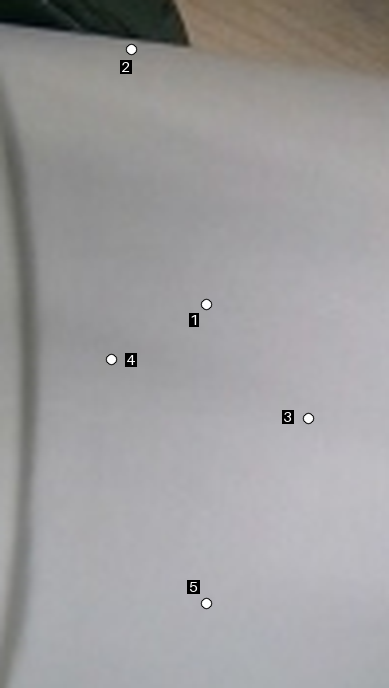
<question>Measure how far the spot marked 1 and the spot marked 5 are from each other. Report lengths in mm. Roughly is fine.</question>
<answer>Looks like 21 mm.</answer>
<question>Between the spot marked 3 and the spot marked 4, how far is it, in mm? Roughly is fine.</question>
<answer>Approximately 15 mm.</answer>
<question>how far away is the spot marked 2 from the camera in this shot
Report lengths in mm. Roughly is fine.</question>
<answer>Estimated at 72 mm.</answer>
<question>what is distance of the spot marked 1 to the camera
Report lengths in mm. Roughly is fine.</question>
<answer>Maybe 61 mm.</answer>
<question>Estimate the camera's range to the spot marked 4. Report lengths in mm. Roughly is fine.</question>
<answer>Estimated at 58 mm.</answer>
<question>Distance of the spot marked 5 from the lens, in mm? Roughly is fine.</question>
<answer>That's 61 mm.</answer>
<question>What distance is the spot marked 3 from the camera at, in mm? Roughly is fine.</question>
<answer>Close to 62 mm.</answer>
